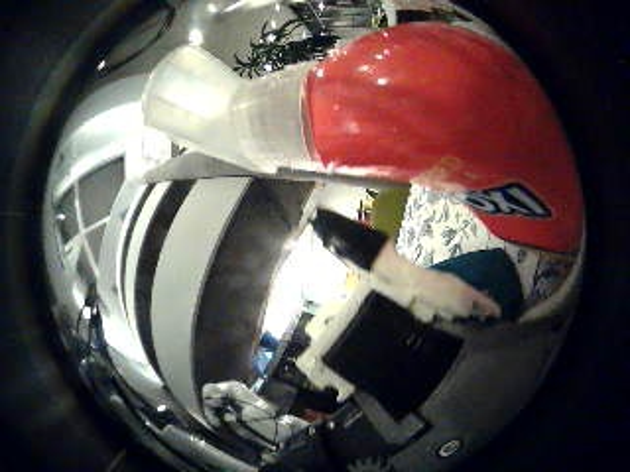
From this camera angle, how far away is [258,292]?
277.5cm

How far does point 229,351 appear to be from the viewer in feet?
6.673

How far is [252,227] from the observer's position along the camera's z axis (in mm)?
2233

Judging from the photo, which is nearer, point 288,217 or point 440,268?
point 440,268

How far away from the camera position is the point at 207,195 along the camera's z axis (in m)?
2.017

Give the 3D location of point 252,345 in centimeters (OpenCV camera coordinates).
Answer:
(-141.5, 261.4, 281.7)

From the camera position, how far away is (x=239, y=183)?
196.3cm

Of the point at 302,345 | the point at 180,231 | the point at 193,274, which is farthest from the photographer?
the point at 302,345

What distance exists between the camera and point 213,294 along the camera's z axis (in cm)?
167.9

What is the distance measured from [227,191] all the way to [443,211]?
7.686ft

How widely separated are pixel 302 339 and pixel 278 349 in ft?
2.231

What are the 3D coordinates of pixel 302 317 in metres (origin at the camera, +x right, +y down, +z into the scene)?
(-0.324, 2.337, 3.795)

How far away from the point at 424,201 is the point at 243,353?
3.857 meters

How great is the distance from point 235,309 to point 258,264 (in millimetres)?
891

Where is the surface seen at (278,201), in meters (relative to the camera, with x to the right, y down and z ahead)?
(-0.614, -0.543, 2.544)

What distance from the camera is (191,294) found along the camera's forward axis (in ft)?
4.709

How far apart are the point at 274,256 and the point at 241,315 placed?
133.3cm

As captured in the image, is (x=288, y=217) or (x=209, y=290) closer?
(x=209, y=290)

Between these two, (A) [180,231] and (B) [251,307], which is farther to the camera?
(B) [251,307]

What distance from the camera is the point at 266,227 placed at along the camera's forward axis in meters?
2.583

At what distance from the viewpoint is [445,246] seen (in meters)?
0.246

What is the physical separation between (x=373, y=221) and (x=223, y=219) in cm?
175.8

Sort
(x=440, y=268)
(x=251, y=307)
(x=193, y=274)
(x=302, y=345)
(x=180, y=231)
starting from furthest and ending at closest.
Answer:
1. (x=302, y=345)
2. (x=251, y=307)
3. (x=180, y=231)
4. (x=193, y=274)
5. (x=440, y=268)
